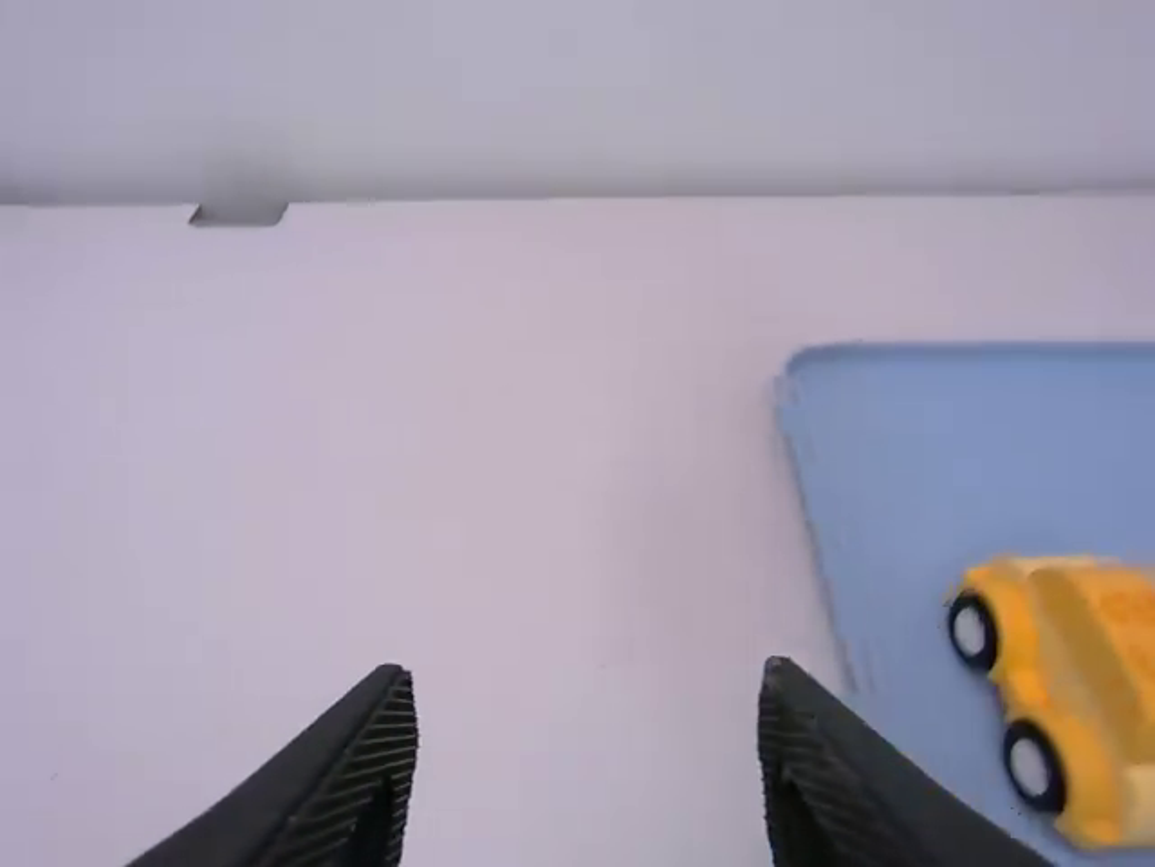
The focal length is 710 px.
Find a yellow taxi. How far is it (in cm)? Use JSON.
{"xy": [1065, 696], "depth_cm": 23.0}
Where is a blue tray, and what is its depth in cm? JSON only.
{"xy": [901, 434], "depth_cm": 35.1}
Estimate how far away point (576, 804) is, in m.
0.24
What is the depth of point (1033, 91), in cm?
46.6
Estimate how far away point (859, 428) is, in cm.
35.3
